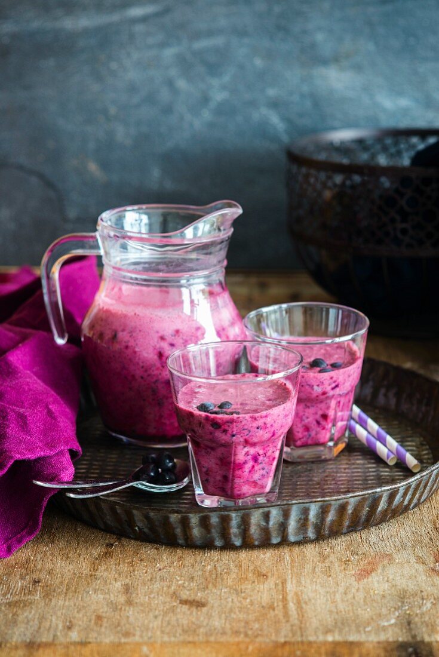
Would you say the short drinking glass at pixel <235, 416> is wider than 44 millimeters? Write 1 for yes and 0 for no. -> 1
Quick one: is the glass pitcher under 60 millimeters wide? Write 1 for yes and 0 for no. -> 0
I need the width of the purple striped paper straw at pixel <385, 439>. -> around 7 millimeters
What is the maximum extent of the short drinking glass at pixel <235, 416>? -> around 97 millimeters
